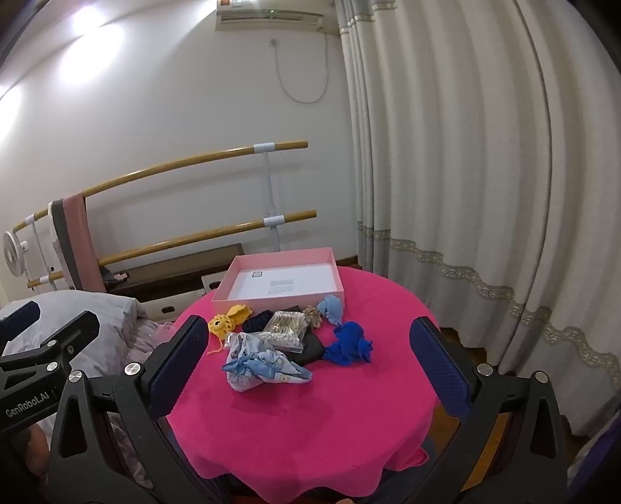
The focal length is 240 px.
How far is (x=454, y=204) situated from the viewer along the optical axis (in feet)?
3.306

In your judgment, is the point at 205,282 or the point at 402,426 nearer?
the point at 402,426

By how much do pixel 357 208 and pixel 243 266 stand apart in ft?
4.632

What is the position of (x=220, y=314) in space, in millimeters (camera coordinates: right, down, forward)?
(-183, 134, 463)

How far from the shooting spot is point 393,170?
1.391m

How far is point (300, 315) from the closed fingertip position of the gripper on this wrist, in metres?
0.306

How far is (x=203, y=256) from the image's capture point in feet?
5.431

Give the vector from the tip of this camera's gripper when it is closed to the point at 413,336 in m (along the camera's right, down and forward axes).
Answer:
(0.051, 0.006, -0.025)

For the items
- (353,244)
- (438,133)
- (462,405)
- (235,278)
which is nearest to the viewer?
(462,405)

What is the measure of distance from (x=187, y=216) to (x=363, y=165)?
1.336 meters

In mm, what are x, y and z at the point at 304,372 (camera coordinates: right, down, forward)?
(-6, 189, 335)

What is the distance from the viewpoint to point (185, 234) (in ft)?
5.350

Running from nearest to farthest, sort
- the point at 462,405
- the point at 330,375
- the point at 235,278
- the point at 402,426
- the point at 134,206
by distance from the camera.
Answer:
the point at 462,405, the point at 402,426, the point at 330,375, the point at 235,278, the point at 134,206

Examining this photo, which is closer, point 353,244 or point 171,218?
point 171,218

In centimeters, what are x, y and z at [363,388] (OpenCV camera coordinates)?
(8.5, 21.2, 31.6)

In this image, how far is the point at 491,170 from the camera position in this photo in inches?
30.91

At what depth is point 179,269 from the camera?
4.902 feet

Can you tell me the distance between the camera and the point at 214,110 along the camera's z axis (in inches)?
54.48

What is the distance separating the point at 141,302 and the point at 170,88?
1.523 m

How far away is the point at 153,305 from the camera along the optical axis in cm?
138.4

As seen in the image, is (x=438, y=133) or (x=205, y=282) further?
(x=205, y=282)

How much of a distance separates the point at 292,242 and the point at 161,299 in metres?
1.141

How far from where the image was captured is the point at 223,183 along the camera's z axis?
1612 mm

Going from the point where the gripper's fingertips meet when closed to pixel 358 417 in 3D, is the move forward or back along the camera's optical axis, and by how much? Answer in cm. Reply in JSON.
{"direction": "forward", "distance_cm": 13.9}

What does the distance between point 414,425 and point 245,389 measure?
9.96 inches

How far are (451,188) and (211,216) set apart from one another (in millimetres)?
1572

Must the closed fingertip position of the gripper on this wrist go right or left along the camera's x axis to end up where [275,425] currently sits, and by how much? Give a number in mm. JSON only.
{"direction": "left", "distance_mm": 47}
